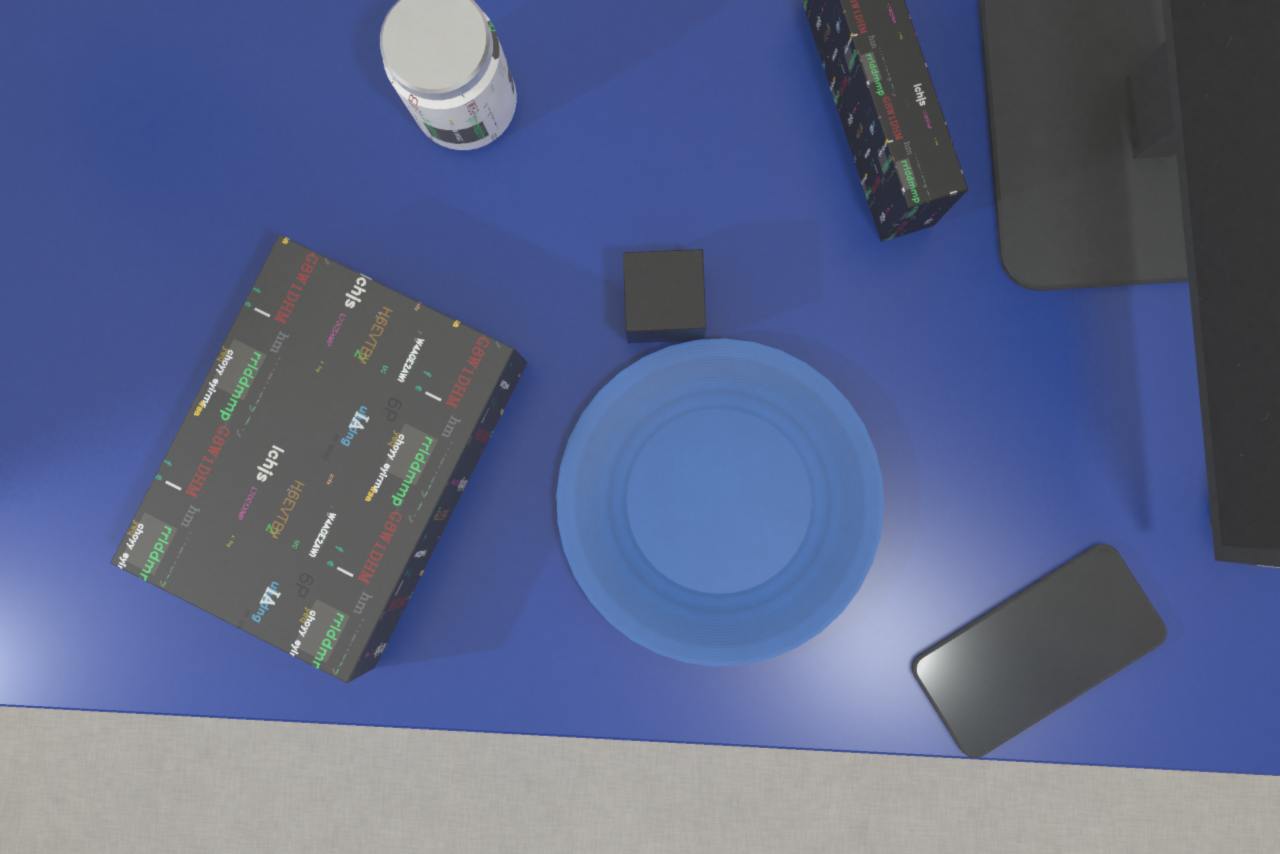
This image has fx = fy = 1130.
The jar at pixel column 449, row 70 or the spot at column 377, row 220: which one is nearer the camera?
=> The jar at pixel column 449, row 70.
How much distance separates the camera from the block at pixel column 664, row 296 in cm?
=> Approx. 70.7cm.
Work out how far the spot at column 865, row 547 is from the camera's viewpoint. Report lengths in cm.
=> Approx. 72.8cm.
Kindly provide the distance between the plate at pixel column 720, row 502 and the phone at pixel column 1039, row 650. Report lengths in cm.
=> Approx. 22.5cm.
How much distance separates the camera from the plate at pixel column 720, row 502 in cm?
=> Approx. 74.3cm.
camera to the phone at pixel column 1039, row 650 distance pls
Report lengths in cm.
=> Approx. 72.8cm.
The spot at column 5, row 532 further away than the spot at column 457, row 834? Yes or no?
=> No.
